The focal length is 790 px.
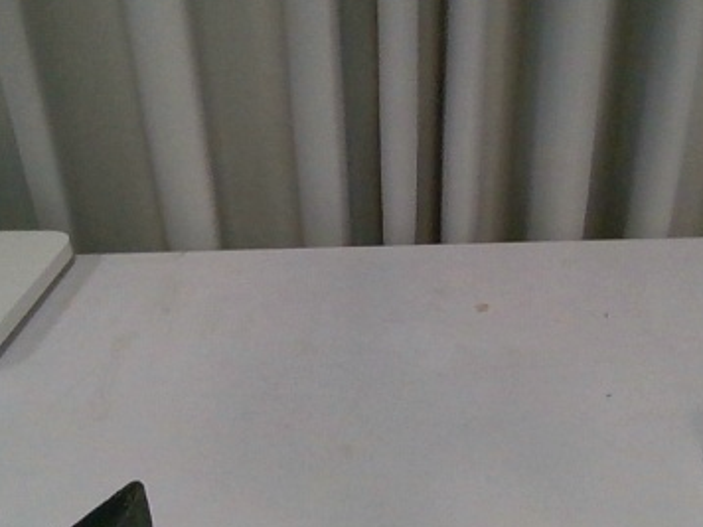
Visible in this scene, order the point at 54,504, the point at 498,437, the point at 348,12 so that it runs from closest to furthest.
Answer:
the point at 54,504, the point at 498,437, the point at 348,12

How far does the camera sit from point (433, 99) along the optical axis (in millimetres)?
591

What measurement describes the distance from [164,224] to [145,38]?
148 mm

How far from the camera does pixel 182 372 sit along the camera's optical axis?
1.510 ft

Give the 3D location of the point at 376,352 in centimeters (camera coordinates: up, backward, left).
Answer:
(-5.4, -47.3, -1.5)

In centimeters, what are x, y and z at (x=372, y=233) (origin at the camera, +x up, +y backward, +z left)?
(2.4, -65.5, -1.8)

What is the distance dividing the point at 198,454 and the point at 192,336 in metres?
0.122

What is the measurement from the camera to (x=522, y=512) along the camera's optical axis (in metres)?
0.344

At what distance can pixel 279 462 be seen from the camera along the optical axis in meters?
0.382

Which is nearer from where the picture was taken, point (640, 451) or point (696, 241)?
point (640, 451)

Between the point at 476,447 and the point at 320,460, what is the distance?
7.8 centimetres

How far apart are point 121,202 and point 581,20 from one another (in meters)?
0.387

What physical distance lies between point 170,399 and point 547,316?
0.241 m

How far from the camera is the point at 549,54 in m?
0.564

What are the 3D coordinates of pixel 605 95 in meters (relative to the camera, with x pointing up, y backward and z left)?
(0.123, -0.580, -0.187)

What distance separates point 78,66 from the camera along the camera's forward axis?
613 millimetres

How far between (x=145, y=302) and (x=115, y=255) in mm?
91

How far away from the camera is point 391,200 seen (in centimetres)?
61.5

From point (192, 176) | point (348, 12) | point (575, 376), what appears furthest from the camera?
point (192, 176)

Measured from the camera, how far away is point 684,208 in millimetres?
617

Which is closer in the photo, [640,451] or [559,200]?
[640,451]

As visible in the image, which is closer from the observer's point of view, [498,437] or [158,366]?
[498,437]

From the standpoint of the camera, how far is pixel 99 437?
1.329 ft
